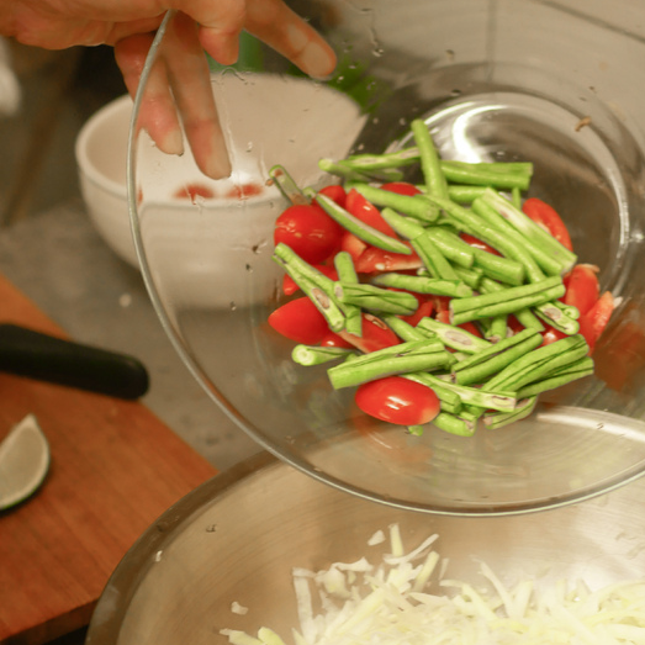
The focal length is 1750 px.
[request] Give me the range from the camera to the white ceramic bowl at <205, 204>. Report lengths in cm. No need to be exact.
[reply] 73 cm.
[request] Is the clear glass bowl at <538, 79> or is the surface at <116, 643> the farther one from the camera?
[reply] The clear glass bowl at <538, 79>.
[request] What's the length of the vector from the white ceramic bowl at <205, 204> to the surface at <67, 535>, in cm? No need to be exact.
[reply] 20 cm.
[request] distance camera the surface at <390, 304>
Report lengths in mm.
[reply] 769 mm.
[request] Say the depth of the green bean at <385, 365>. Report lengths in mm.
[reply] 741 mm.
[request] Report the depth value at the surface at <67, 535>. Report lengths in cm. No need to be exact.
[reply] 84 cm.
